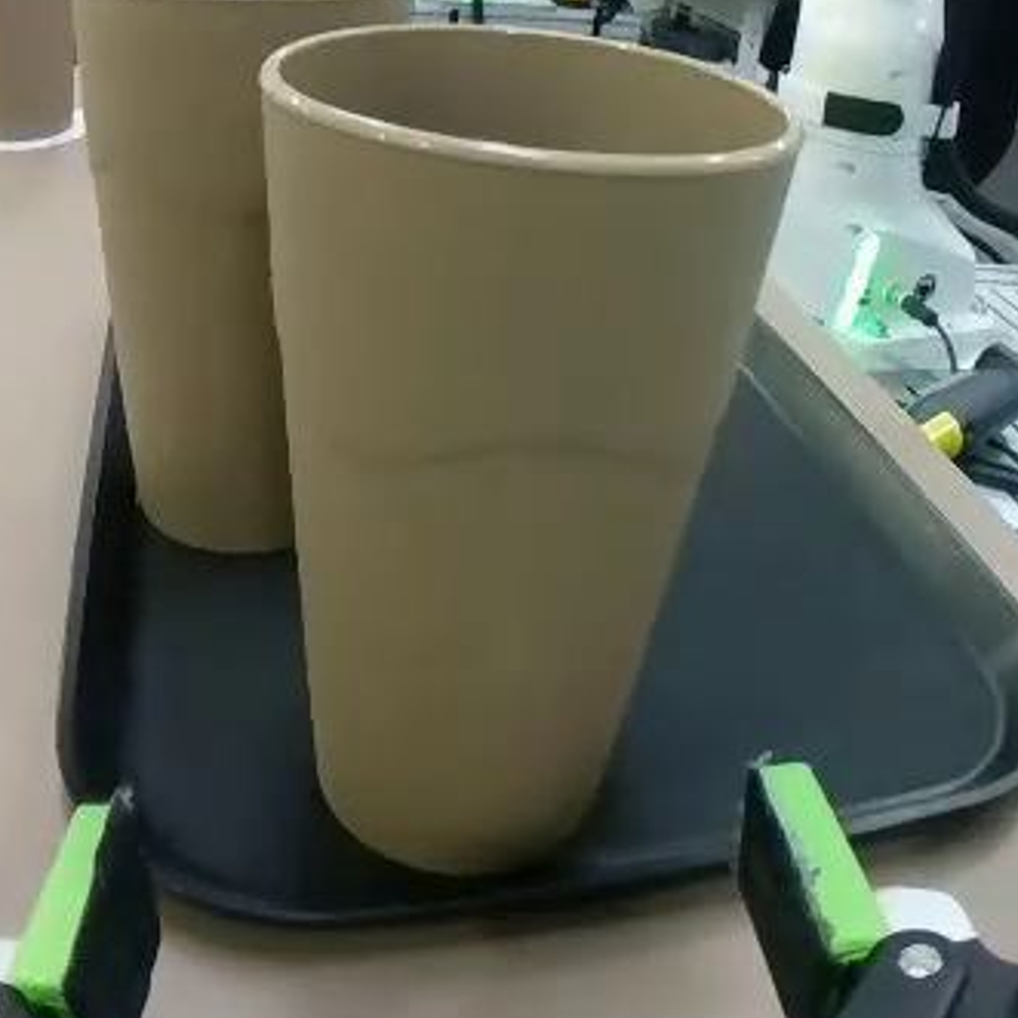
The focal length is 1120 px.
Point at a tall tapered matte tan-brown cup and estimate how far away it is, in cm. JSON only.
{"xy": [524, 222], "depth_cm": 14.0}
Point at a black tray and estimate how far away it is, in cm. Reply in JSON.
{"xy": [838, 638], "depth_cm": 30.4}
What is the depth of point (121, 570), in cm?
29.7
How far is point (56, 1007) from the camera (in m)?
0.10
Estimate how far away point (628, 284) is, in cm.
14.7
